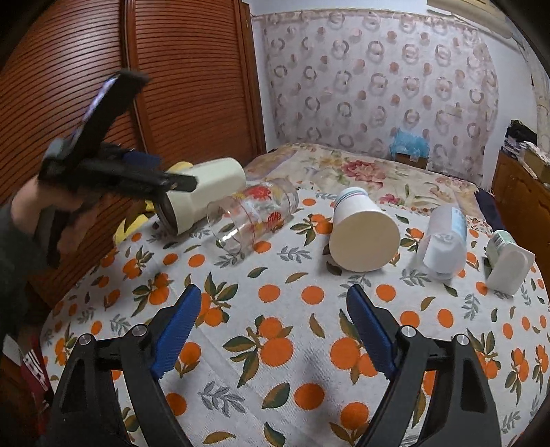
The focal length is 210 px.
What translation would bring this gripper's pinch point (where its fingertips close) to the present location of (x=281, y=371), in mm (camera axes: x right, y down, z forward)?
(4, 68, 4)

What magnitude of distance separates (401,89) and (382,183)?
1213 mm

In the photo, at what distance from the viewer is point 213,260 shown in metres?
0.237

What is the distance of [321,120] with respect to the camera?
1.844m

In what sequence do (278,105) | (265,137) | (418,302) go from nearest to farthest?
(418,302)
(278,105)
(265,137)

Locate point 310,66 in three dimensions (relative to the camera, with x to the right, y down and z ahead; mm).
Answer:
(348, -1570, 1535)

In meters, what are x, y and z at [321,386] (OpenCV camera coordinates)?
(0.034, 0.112, 0.120)

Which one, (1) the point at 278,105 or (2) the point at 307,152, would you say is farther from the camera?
(1) the point at 278,105

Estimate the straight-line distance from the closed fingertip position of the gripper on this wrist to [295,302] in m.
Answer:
0.064

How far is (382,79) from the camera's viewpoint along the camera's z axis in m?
1.318

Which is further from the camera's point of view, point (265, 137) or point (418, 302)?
point (265, 137)

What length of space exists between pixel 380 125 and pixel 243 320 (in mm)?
2029

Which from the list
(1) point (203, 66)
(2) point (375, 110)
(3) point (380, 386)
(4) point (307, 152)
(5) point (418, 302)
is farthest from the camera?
(2) point (375, 110)

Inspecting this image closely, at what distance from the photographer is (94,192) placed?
0.144m

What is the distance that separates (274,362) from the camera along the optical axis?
0.461ft

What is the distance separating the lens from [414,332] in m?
0.066

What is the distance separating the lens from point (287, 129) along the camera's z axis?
6.818 ft

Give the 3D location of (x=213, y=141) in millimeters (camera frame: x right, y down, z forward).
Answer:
(-306, -459, 984)

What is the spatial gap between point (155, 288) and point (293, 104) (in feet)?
7.140

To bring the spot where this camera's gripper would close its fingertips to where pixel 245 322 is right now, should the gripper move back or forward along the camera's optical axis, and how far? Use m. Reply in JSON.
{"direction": "forward", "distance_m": 0.042}

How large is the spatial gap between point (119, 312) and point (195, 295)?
159mm

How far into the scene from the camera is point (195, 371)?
13.5cm

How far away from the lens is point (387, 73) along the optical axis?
49.45 inches

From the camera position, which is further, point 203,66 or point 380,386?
point 203,66

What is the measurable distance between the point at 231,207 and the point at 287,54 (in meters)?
2.186

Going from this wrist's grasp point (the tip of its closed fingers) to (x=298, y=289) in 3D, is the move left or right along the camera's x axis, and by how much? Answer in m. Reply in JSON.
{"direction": "right", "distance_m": 0.022}

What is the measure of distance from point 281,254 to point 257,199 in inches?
2.60
